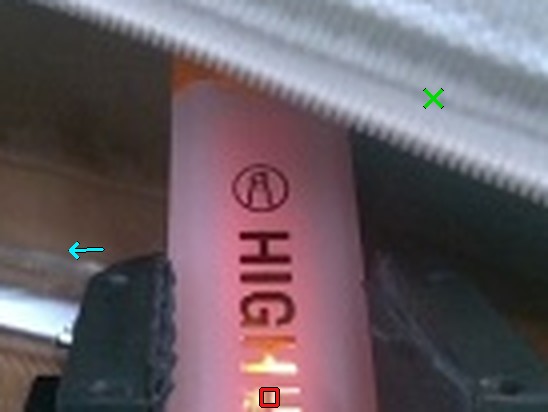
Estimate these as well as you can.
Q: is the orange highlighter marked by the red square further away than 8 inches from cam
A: no
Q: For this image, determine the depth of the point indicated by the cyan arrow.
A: 5.3 inches
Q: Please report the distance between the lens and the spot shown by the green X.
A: 3.2 inches
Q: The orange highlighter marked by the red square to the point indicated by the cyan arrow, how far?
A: 2.4 inches
